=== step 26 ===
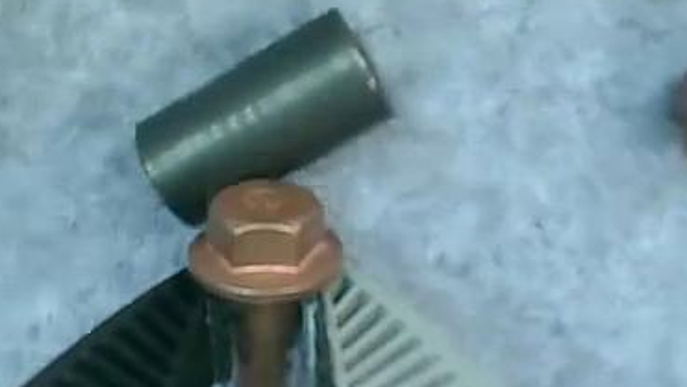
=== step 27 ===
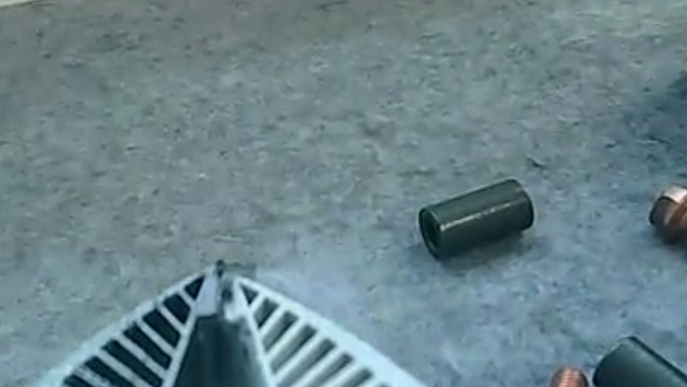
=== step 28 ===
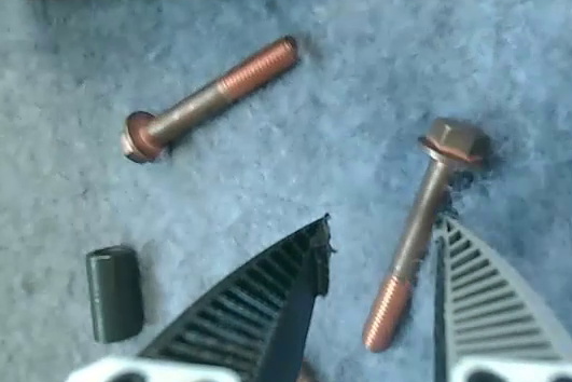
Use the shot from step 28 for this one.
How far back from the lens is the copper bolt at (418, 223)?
approximately 13.9cm
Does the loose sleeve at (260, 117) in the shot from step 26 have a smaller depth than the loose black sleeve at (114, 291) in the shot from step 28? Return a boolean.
true
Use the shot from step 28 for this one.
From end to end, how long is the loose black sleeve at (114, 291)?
approximately 3.6cm
